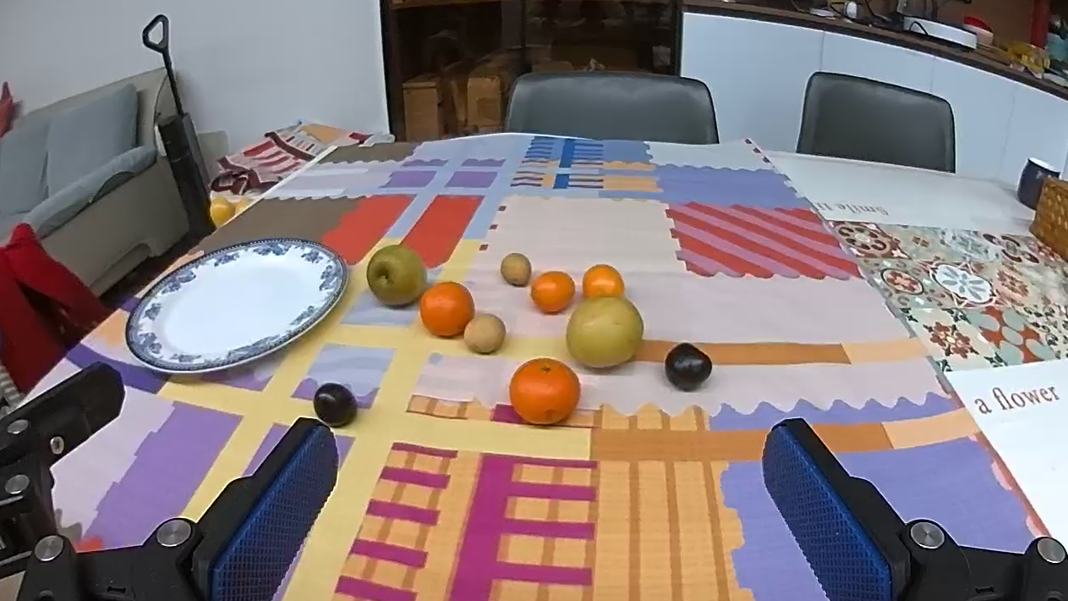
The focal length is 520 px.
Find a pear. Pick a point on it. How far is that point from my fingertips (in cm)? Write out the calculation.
Where the fingertips would meet: at (554, 412), depth ≈ 12.9 cm
Pear: at (604, 330), depth ≈ 32.3 cm
Forward = object depth − fingertip depth = 32.3 − 12.9 = 19.4 cm
Right of the fingertips ≈ 3.2 cm
Down from the fingertips ≈ 0.2 cm
Total distance = √(forward² + right² + down²) = √(19.4² + 3.2² + 0.2²) = 19.7 cm
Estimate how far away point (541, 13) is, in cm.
132.4
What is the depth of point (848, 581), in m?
0.065
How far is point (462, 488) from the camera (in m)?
0.258
